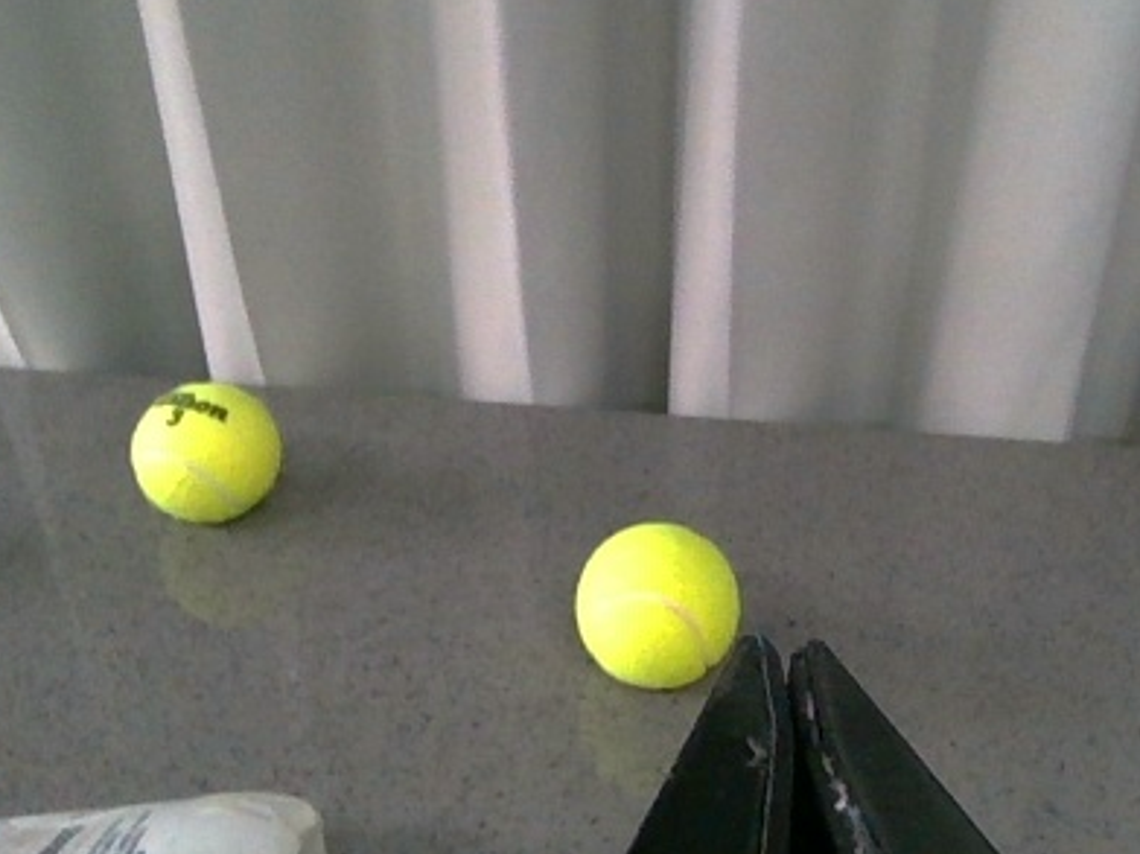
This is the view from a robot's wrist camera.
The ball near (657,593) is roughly 2.6 in across.
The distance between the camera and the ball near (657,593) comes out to 17.9 in.
